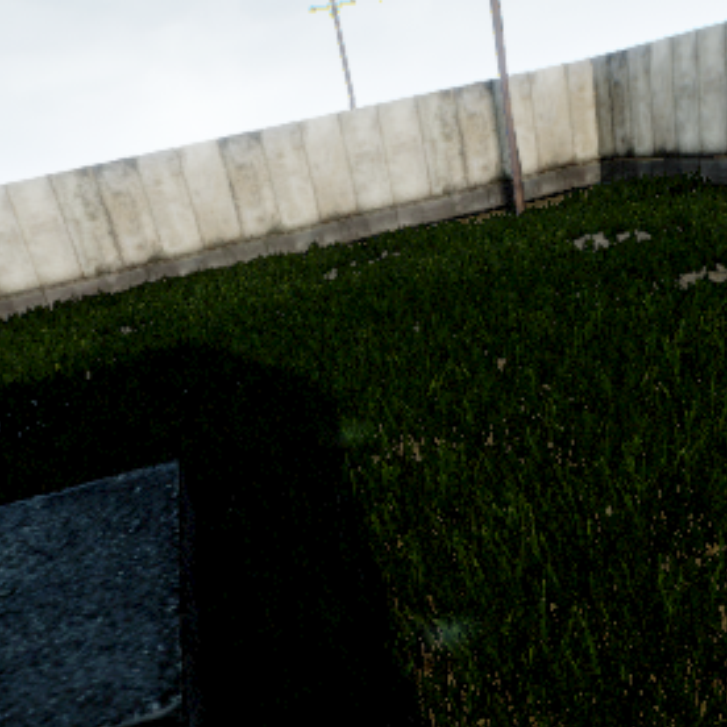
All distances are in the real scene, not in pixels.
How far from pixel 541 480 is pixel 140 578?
3109 millimetres

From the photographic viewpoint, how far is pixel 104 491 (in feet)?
25.8

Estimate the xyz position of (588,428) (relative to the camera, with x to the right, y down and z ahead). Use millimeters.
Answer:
(2165, 658, 8027)

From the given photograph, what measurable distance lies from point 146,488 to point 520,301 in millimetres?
7964

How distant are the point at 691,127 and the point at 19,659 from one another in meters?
22.8

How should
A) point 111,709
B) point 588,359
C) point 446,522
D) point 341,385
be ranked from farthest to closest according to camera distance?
1. point 341,385
2. point 588,359
3. point 446,522
4. point 111,709

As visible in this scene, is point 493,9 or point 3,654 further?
point 493,9

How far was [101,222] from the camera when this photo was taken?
2628 cm

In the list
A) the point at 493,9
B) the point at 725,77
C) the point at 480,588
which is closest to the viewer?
the point at 480,588

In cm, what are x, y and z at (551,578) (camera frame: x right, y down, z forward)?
(122, 140, 526)

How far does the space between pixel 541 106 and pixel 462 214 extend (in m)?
4.07

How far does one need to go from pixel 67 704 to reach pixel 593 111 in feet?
90.3

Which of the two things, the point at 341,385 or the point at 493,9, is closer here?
the point at 341,385

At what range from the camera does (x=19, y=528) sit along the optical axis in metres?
7.36

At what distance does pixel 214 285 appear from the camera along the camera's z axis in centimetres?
2132

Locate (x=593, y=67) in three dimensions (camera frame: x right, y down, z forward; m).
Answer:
(7.23, -8.89, 28.18)

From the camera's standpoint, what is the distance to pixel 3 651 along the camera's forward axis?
5.22 m

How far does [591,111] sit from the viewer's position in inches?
1127

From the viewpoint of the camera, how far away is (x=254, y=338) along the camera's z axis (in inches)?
586

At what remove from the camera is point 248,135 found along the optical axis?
2666cm

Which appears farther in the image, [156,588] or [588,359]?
[588,359]

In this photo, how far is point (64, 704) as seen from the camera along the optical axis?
4478 mm

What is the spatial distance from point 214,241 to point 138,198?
7.99ft
